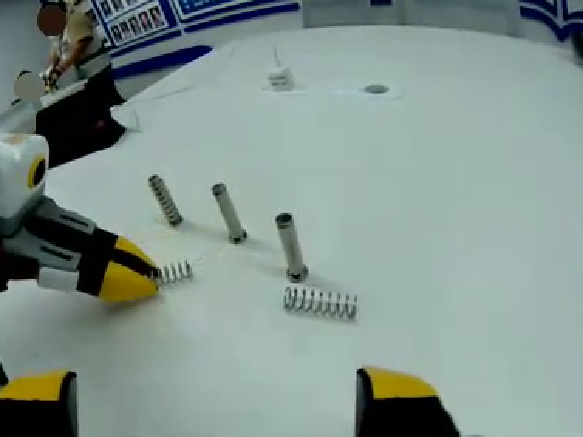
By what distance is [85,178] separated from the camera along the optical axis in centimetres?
46.8

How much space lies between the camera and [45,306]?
258 mm

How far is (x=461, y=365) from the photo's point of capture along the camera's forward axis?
0.551 ft

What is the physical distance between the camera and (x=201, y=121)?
52.3 cm

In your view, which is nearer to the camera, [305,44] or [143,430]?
[143,430]

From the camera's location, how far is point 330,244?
0.264 m

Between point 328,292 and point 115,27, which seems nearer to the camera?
point 328,292

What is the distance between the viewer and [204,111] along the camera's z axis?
55.3cm

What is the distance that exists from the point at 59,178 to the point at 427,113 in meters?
0.641

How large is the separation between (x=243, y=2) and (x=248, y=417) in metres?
2.652

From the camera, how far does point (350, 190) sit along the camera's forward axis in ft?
1.018

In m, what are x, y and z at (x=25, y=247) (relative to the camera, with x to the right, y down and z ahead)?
(-0.184, 0.021, 0.172)

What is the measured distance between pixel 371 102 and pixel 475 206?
0.808 feet

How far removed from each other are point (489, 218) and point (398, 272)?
10.6 centimetres

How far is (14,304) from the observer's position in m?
0.265

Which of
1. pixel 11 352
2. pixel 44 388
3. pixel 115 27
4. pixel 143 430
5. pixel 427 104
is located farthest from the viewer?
pixel 115 27

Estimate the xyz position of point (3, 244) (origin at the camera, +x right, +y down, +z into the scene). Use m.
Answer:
(-0.197, 0.019, 0.160)

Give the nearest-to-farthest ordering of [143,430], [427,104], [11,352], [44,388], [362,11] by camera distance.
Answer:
1. [44,388]
2. [143,430]
3. [11,352]
4. [427,104]
5. [362,11]

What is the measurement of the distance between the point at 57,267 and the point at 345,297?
7.95 inches

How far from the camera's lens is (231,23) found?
2.291 metres

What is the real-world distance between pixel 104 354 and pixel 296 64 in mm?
668

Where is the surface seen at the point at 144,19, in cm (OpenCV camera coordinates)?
(-133.5, -201.1, 254.0)

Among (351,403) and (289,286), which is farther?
(289,286)
